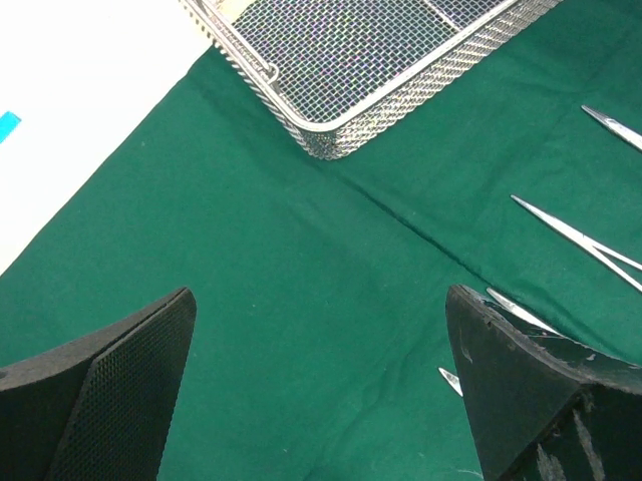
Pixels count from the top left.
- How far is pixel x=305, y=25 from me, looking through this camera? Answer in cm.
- 40.0 cm.
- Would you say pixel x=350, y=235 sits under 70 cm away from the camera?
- Yes.
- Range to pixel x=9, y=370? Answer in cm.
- 7.9 cm.
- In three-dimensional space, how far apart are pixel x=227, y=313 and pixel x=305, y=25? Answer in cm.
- 27.0 cm.
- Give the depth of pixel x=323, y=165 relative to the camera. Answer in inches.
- 14.1 in.
